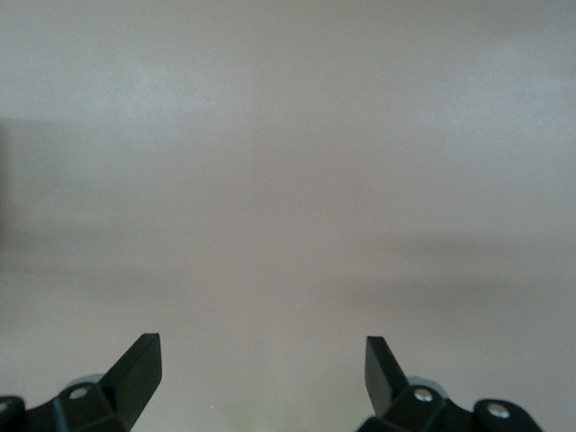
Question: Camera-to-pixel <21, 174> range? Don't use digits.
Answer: fifty-five centimetres

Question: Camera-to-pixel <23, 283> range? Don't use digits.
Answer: fifty-eight centimetres

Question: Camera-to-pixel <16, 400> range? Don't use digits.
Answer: eleven centimetres

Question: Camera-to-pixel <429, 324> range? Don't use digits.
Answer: fifty-seven centimetres

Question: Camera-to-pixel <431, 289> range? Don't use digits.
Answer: fifty-six centimetres

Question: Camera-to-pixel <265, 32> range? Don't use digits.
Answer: fifty centimetres

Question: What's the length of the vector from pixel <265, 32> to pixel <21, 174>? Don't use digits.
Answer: forty-four centimetres

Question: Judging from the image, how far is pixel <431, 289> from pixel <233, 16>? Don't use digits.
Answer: fifty-one centimetres

